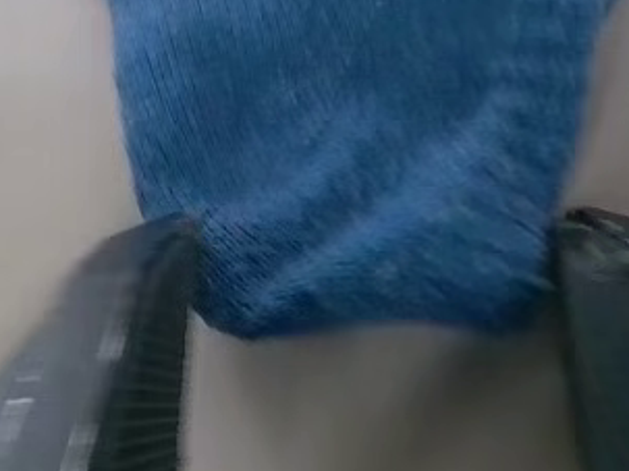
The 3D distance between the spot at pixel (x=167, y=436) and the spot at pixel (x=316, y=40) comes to 54 millimeters.
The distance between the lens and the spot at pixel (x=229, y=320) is 97 millimeters.
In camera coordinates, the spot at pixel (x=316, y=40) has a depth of 105 millimeters.
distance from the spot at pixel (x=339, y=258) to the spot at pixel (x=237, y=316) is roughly 14 millimeters
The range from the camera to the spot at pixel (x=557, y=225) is 88 millimeters.
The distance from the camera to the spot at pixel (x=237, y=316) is 96 millimeters.
